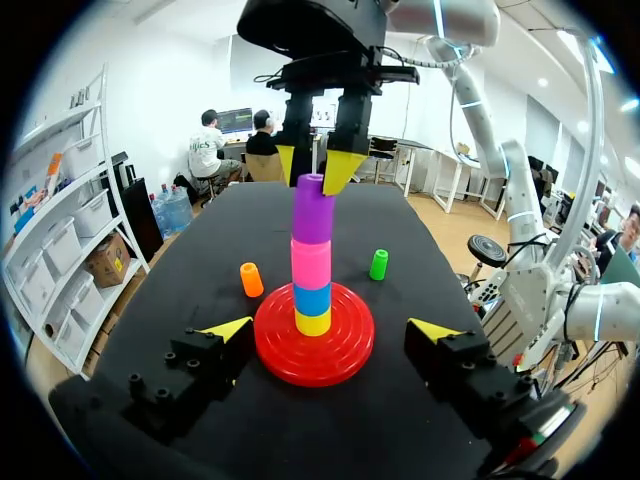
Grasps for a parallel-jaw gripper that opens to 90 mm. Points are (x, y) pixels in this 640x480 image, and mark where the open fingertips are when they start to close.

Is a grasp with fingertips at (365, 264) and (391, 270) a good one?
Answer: Yes

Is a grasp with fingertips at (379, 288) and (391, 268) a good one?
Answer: No

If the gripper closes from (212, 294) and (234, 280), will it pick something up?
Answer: No

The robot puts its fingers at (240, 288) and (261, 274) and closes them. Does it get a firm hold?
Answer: Yes

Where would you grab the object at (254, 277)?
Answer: [[245, 295], [259, 270]]

